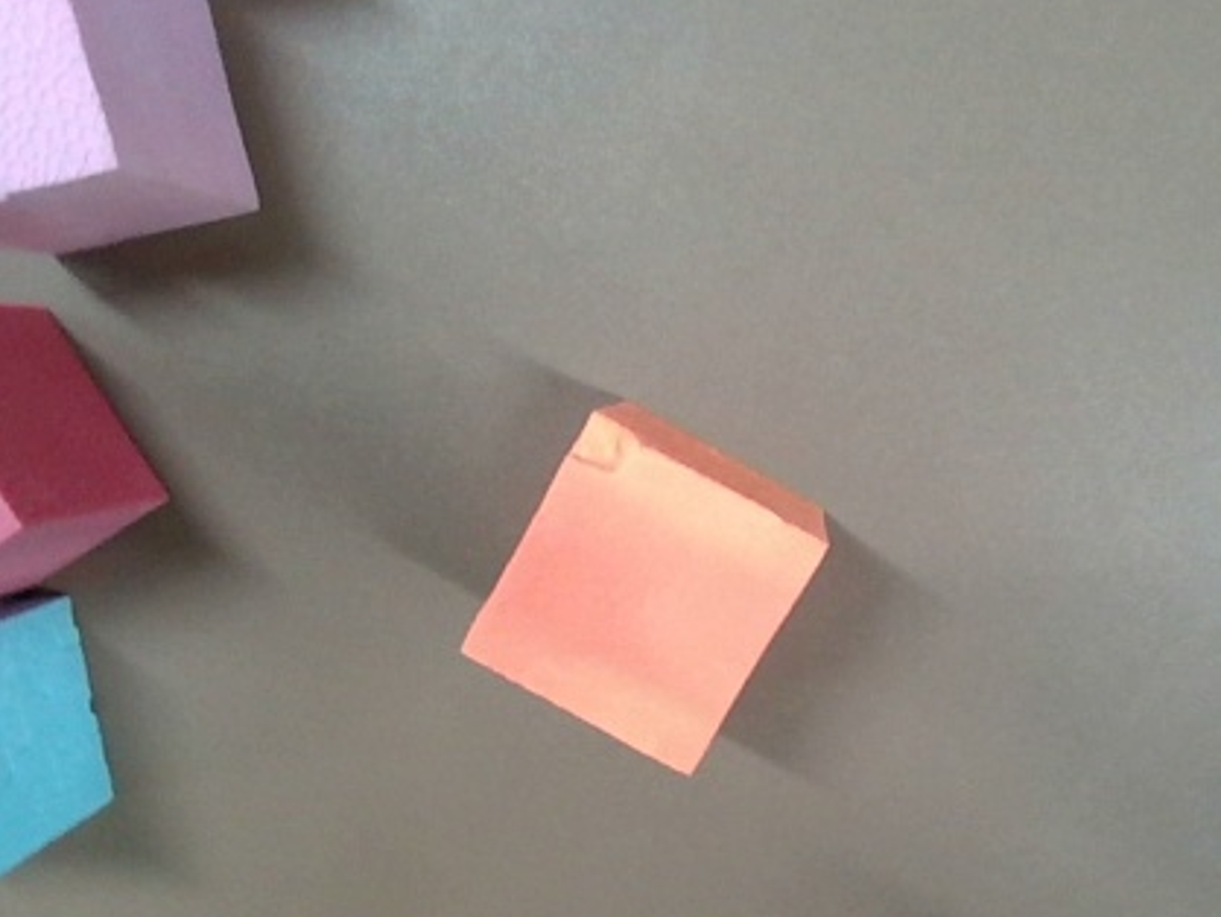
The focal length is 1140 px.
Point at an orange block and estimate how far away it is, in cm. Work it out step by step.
Pixel: (664, 559)
Endpoints: (532, 519), (764, 648)
Span in pixels = √((764 - 532)² + (648 - 519)²) = 265 px
Actual span ≈ 5.8 cm
Distance = focal length × actual span / span in pixels = 1140 × 5.8 / 265 = 25.0 cm
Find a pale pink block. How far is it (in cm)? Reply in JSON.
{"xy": [16, 59], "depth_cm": 23.0}
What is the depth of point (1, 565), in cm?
27.2
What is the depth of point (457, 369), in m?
0.30
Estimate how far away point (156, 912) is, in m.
0.34
